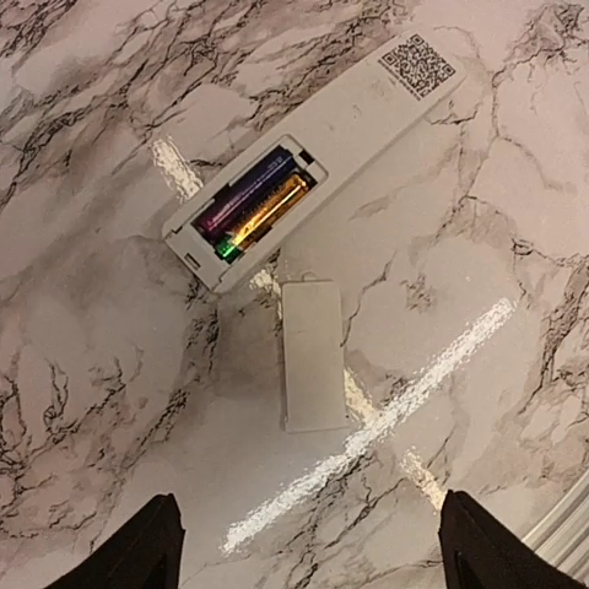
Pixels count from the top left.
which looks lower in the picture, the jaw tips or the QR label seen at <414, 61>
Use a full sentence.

The jaw tips are lower in the picture.

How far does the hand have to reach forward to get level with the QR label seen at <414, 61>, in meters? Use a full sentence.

The fingertips would draw level with the QR label seen at <414, 61> after a forward move of 0.121 meters.

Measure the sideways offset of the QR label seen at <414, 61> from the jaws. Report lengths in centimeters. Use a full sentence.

The side offset from the fingertips to the QR label seen at <414, 61> works out to 4.5 centimeters to the right.

